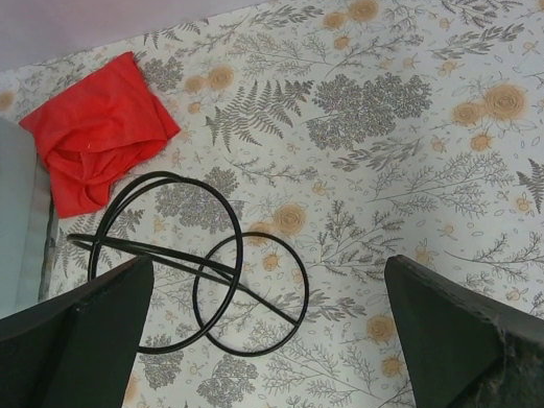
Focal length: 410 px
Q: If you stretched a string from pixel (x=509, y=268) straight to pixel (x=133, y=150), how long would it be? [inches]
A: roughly 18.9 inches
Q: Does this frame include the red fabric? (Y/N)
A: Y
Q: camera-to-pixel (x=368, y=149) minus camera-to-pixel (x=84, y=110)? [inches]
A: roughly -3.4 inches
